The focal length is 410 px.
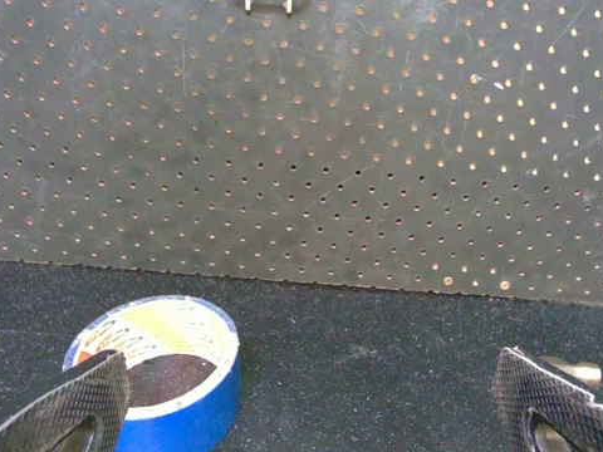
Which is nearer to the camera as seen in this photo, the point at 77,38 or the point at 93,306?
the point at 77,38

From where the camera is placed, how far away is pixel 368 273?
1.190 ft

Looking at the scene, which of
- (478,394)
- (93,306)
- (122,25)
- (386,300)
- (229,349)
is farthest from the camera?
(386,300)

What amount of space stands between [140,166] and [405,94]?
0.214 meters

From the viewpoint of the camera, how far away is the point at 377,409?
0.261m

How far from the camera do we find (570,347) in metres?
0.319

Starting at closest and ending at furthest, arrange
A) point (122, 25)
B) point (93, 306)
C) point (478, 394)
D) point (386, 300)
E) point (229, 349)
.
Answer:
point (229, 349) → point (478, 394) → point (122, 25) → point (93, 306) → point (386, 300)

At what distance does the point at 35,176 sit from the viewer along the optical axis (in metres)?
0.340

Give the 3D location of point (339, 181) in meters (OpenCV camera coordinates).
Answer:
(0.031, -0.036, 0.332)

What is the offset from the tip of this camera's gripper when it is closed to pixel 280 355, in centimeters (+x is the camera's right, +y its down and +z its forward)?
(-1.8, 6.2, 19.7)

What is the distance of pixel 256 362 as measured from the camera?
0.289m

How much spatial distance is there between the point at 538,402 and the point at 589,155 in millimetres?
307

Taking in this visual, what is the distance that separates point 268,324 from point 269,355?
0.031 metres

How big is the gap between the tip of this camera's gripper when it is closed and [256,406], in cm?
18.3

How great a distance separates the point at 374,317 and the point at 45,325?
9.85 inches

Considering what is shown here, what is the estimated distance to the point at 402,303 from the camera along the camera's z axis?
1.161 feet

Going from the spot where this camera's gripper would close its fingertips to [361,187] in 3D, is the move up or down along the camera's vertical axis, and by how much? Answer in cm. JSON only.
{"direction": "up", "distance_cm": 6.2}

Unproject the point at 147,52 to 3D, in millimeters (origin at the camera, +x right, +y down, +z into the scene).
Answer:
(-112, -127, 302)

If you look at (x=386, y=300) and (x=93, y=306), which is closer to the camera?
(x=93, y=306)

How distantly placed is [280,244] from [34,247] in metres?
0.216

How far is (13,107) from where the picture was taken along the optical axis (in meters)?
0.320

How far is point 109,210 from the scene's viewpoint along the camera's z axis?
1.144ft

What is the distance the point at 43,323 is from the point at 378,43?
12.57 inches

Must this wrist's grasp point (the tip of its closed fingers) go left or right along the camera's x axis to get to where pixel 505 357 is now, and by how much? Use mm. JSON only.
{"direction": "right", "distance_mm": 44}

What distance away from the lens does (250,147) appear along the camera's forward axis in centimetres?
32.6

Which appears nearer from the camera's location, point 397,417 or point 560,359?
point 397,417

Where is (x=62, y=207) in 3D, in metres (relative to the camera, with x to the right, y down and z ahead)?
(-0.200, -0.015, 0.349)
